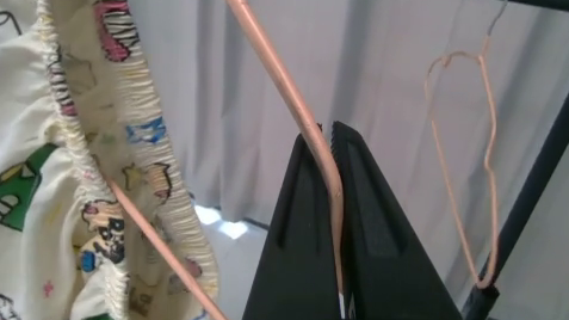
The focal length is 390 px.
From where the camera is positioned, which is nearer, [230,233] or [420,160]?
[420,160]

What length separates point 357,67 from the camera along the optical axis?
3.432 ft

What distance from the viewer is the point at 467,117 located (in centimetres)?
97.4

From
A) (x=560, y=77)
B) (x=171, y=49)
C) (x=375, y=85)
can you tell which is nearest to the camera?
(x=560, y=77)

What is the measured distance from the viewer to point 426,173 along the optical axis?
3.727 feet

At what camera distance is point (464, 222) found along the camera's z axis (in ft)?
3.667

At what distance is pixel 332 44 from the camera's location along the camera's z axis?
1.045m

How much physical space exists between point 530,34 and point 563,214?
0.493 m

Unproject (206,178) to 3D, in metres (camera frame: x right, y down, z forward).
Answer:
(-0.321, 0.076, 1.612)

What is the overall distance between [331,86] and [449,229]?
564mm

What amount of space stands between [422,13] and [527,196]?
1.949ft

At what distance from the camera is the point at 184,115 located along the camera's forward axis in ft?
4.898

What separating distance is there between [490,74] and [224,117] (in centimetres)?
86.0

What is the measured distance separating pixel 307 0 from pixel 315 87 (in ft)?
0.826

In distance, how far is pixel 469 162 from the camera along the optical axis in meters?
1.037

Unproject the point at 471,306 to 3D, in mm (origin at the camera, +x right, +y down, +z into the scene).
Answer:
(259, 202, 533)

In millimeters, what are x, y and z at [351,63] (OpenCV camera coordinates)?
(183, -264, 1049)

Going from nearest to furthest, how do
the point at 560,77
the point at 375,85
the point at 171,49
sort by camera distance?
the point at 560,77 < the point at 375,85 < the point at 171,49

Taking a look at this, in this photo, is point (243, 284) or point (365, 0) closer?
point (365, 0)

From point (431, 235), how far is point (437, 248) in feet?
0.148

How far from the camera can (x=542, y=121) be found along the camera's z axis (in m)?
0.887

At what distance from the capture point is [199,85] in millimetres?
1349
